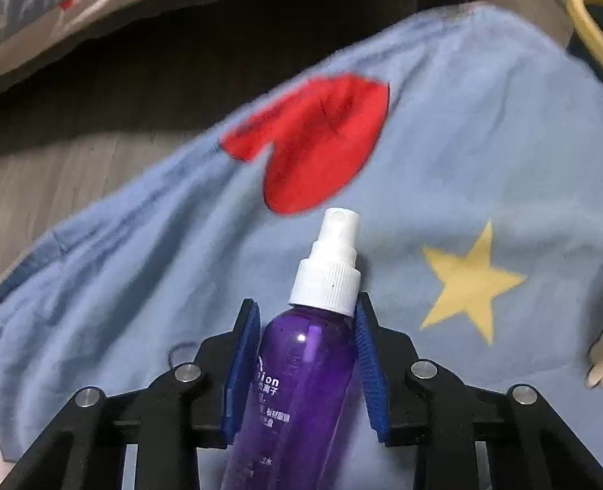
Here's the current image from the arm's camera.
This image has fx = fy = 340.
The distance between the camera and the purple bottle seen at (x=291, y=389) comes out to 10 centimetres.
The distance between the camera and the spot at pixel (x=38, y=290) comes out to 14 centimetres.
The distance between the camera and the spot at pixel (x=262, y=87) comes out to 49 centimetres.
The distance between the camera and the spot at pixel (x=224, y=412) comes out to 7 centimetres.
